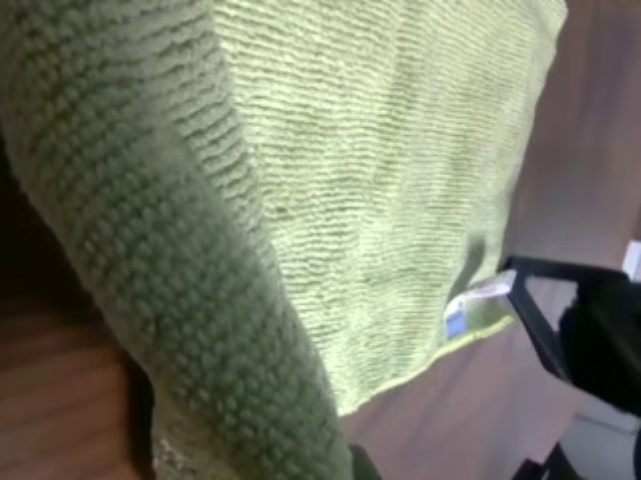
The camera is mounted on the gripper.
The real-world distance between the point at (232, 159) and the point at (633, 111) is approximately 0.581 m.
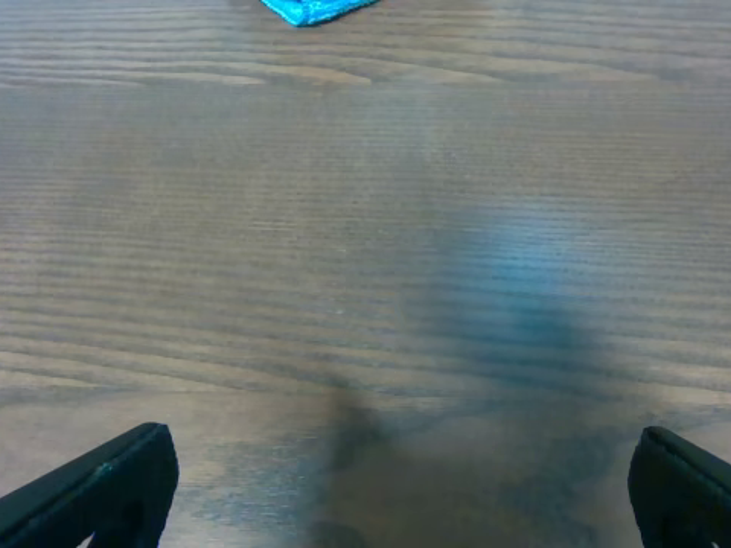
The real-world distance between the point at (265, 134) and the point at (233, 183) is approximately 0.035 m.
